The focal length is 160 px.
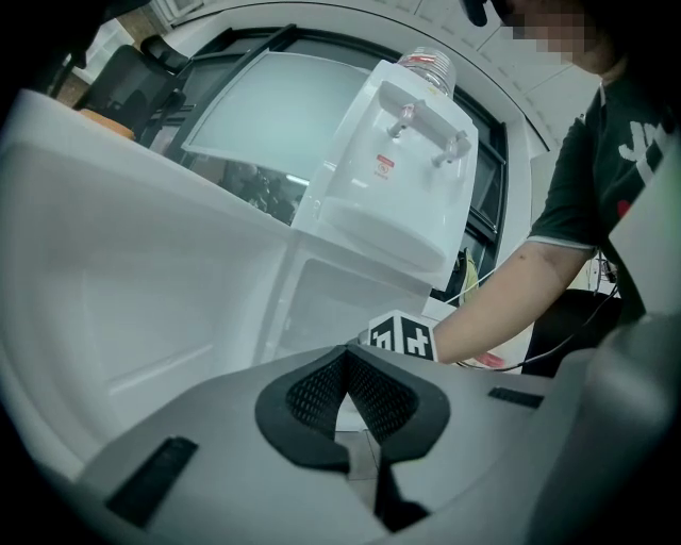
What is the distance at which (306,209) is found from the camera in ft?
0.698

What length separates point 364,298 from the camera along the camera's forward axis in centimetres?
33.5

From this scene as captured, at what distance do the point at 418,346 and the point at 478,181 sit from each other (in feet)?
5.883

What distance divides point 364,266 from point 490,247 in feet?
5.060

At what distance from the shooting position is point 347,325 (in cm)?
35.8

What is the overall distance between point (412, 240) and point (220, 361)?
0.352 meters

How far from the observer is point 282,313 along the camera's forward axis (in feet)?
0.856

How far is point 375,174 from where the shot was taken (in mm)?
252

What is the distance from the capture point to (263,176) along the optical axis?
35.71 inches

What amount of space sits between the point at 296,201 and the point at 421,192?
87.4 cm

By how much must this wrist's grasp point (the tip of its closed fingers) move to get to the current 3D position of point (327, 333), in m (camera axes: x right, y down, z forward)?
(-0.044, 0.099, 0.255)

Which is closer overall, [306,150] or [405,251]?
[405,251]

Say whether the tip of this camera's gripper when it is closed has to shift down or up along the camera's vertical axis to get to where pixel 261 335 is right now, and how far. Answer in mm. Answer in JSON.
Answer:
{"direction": "down", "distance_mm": 60}

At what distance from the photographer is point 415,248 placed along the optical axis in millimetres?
229

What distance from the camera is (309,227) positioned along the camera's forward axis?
0.710 ft

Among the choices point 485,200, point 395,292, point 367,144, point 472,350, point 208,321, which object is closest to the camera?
point 208,321

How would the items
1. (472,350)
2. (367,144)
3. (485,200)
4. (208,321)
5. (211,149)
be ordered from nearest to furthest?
(208,321) → (472,350) → (367,144) → (211,149) → (485,200)

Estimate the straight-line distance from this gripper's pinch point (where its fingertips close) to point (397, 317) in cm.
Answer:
9.1

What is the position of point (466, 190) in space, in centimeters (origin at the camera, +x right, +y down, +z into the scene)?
(26.8, -17.2, 27.5)

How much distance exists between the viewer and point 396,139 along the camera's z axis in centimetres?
25.3

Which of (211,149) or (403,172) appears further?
(211,149)

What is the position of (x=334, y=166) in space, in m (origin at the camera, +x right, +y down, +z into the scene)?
(-0.011, -0.150, 0.211)

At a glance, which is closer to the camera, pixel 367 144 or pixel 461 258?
pixel 367 144

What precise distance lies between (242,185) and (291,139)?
446 millimetres

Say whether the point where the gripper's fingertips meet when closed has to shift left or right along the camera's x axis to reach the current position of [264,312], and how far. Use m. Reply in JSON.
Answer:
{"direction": "left", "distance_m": 0.124}

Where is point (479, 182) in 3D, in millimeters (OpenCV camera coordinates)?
(1299, -824, 1137)

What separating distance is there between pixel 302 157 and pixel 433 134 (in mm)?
877
